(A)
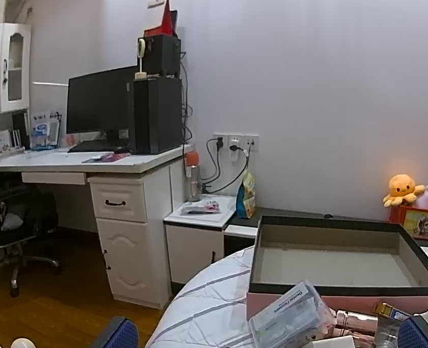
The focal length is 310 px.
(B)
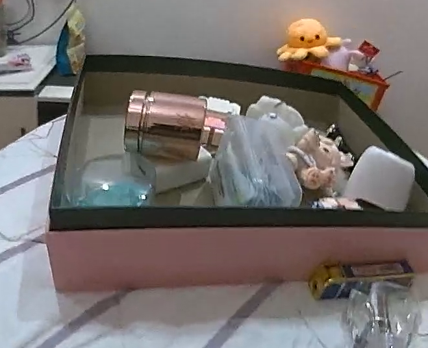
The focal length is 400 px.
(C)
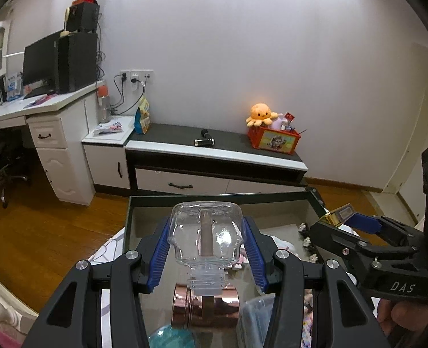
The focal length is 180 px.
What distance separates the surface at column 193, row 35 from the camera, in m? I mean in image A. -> 1.64
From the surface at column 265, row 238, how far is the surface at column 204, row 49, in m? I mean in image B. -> 1.30
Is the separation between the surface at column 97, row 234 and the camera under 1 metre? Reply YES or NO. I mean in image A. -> NO
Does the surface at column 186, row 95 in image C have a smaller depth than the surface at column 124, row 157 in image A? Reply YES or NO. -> YES
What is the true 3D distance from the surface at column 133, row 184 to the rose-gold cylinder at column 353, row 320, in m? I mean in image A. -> 1.13
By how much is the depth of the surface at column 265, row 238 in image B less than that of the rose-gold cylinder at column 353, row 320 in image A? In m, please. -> 0.09
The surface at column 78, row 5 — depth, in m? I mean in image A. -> 1.87
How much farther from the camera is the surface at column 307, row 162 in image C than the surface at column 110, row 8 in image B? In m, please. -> 0.21
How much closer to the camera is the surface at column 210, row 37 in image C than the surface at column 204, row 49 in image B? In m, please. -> 0.55
